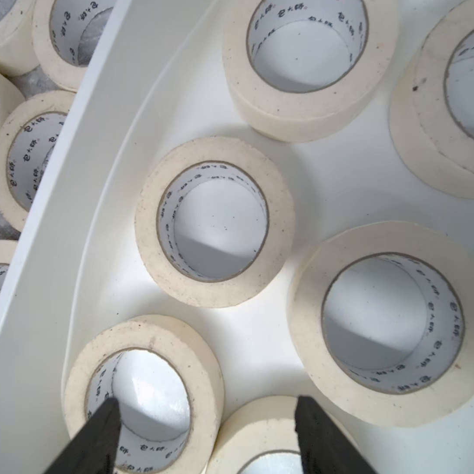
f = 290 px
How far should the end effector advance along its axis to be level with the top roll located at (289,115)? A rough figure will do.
around 16 centimeters

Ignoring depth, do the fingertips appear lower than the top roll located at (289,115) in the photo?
yes

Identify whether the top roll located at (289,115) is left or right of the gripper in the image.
right

